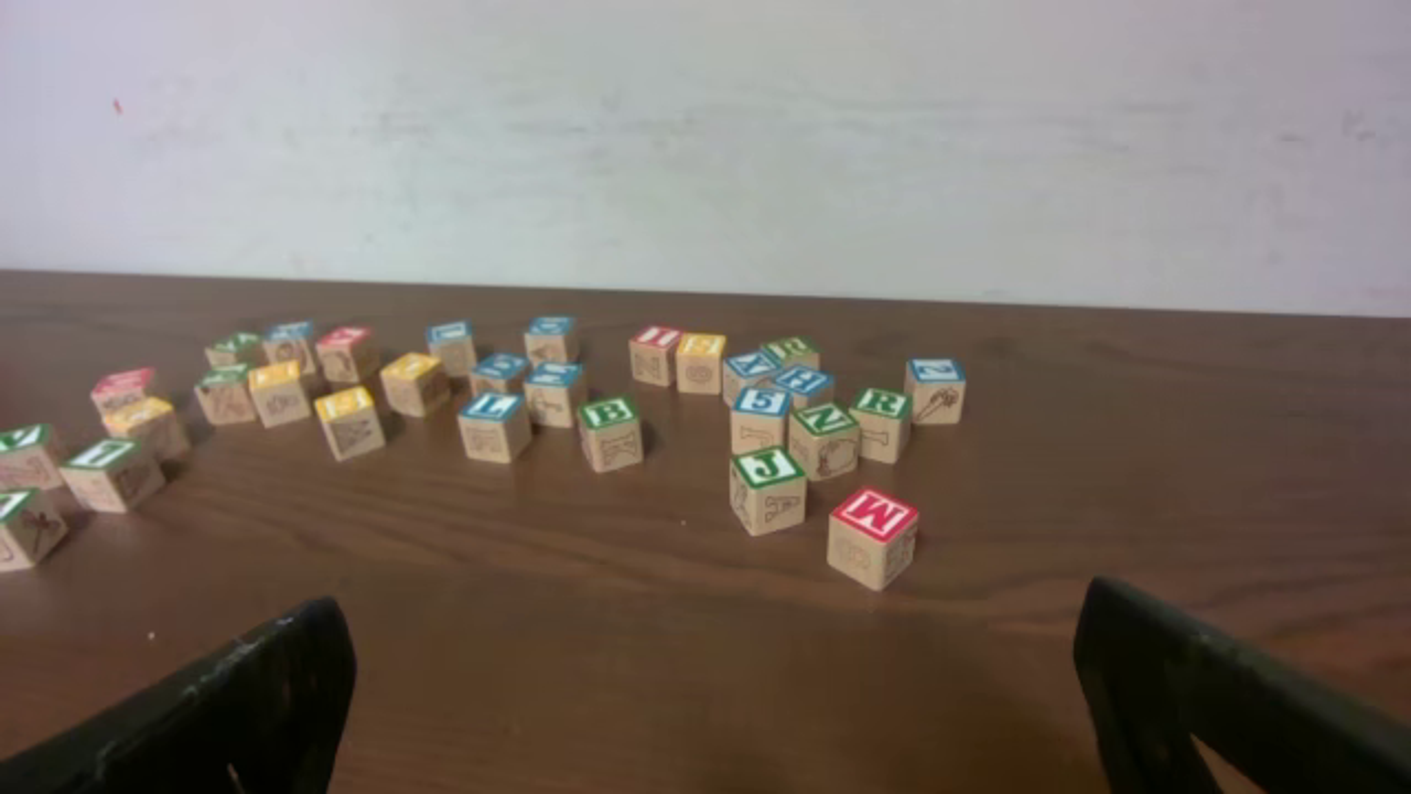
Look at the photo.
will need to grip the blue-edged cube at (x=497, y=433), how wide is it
39 mm

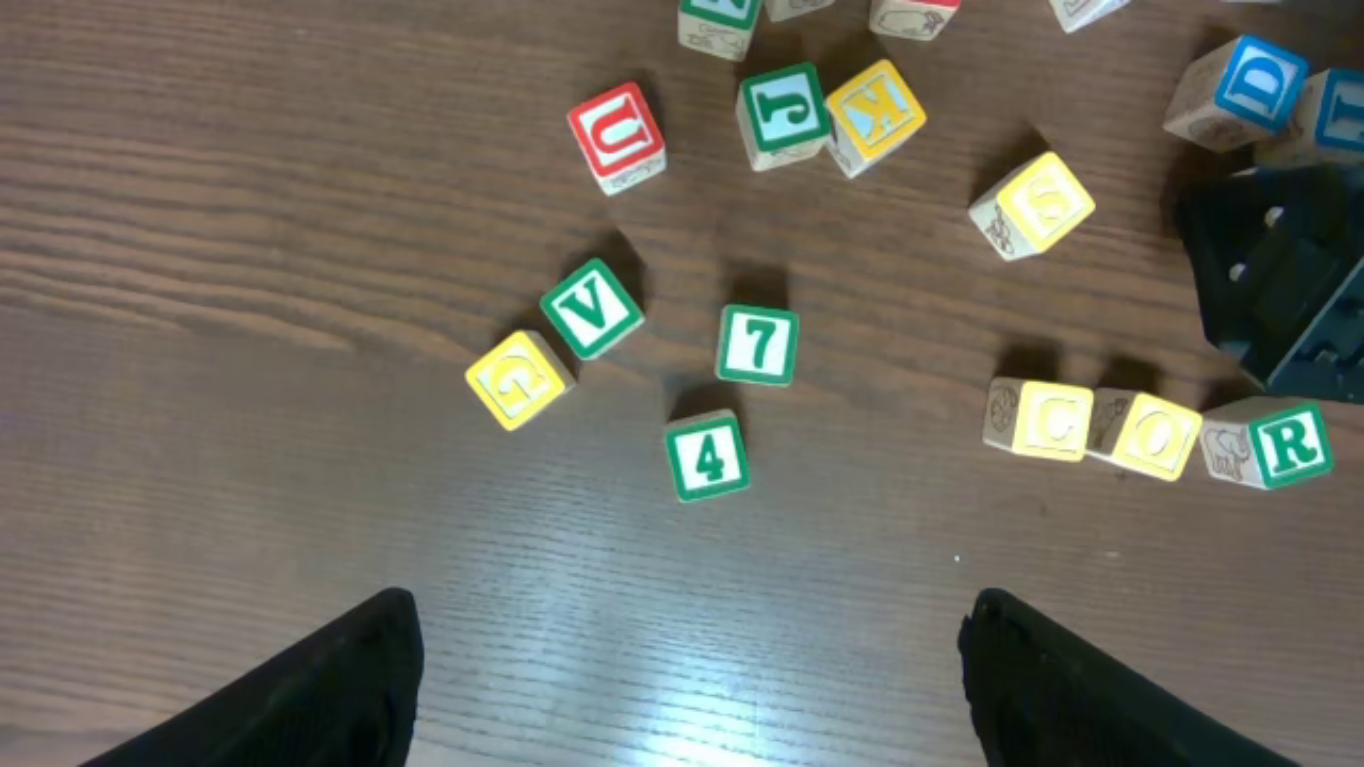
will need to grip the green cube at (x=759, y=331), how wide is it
31 mm

